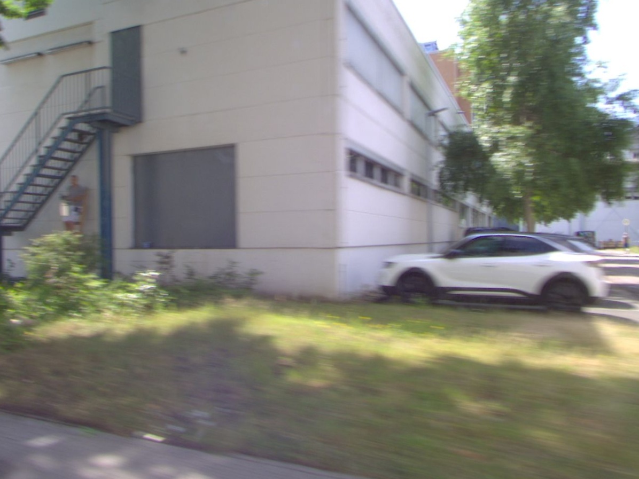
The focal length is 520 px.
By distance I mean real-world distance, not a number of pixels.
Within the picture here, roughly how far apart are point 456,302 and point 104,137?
8.70 meters

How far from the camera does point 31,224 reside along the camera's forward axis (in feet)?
45.6

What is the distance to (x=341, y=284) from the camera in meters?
10.9

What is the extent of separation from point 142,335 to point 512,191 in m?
11.8

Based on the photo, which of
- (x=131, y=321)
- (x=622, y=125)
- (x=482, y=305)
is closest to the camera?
(x=131, y=321)

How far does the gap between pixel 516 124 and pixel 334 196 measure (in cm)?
849

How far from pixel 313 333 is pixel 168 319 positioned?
220cm

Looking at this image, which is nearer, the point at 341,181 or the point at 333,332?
the point at 333,332

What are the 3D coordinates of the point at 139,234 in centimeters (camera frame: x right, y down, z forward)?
(-451, -12, 1283)

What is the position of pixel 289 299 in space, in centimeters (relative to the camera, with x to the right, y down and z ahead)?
(-65, 124, 1113)

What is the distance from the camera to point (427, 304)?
9690mm

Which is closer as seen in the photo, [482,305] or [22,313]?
[22,313]

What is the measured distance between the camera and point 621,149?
51.3ft

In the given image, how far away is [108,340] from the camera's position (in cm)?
639

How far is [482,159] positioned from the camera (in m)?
18.5

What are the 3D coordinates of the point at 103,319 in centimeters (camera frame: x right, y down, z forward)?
(-332, 119, 782)

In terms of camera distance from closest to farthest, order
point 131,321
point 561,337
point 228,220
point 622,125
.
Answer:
point 561,337 < point 131,321 < point 228,220 < point 622,125

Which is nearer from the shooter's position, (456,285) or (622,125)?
(456,285)

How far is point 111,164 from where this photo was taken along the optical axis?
12.2 metres

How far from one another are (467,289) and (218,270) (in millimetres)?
5332

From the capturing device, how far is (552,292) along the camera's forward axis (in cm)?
950

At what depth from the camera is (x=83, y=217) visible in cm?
1317

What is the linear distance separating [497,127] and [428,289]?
9.52 meters
